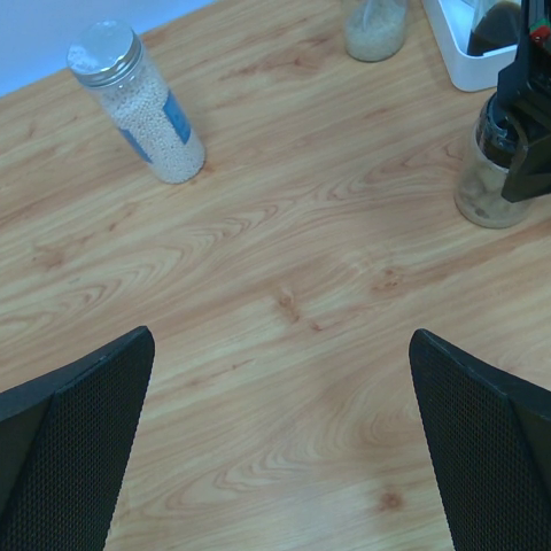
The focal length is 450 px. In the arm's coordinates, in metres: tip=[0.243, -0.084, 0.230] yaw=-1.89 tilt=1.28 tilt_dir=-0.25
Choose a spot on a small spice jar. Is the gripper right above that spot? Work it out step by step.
Small spice jar: at (495, 138)
Where the gripper would land: (348, 416)
Offset right in the picture: about 0.116 m
Offset up in the picture: about 0.160 m
Picture right, in the arm's axes = (cos(yaw), sin(yaw)) = (cos(-1.89), sin(-1.89)) = (-0.314, -0.949)
Picture up, in the arm's axes = (-sin(yaw), cos(yaw)) = (0.949, -0.314)
Move = offset right * picture right + offset up * picture up = 0.116 * (-0.314, -0.949) + 0.160 * (0.949, -0.314) = (0.115, -0.160) m
Goal = tip + move = (0.243, -0.084) + (0.115, -0.160) = (0.358, -0.244) m
Distance to move = sqrt(0.115^2 + (-0.160)^2) = 0.197 m
Lined up (within 0.02 m)? 0.197 >= 0.02, so no
